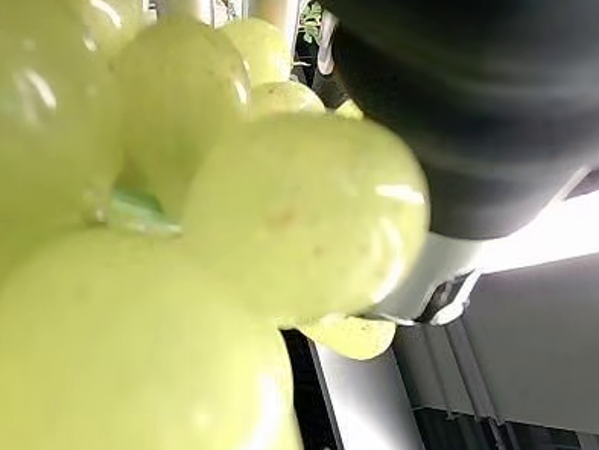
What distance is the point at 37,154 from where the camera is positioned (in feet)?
0.189

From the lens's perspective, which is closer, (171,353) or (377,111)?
(171,353)

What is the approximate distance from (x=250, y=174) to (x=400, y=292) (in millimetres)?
55

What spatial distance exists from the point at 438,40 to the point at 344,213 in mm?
25

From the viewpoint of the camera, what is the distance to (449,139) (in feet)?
0.237

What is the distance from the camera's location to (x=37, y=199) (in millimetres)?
61

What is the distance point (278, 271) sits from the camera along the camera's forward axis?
0.065m

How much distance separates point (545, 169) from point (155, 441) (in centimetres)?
6.5

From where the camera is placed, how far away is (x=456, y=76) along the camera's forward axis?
65mm

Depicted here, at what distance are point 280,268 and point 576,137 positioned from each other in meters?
0.045

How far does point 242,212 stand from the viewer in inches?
2.56

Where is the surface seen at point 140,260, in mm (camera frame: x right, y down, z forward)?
(-21, 5, 62)

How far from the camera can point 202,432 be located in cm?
5.4

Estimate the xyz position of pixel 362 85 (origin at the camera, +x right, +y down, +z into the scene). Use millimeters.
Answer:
(10, -22, 77)

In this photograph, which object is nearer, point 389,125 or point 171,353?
point 171,353

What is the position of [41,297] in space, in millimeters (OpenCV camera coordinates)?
(-33, 9, 58)

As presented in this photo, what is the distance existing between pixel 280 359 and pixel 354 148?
0.032 metres

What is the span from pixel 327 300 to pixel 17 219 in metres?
0.044

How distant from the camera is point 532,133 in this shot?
0.069 meters

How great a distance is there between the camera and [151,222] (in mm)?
72
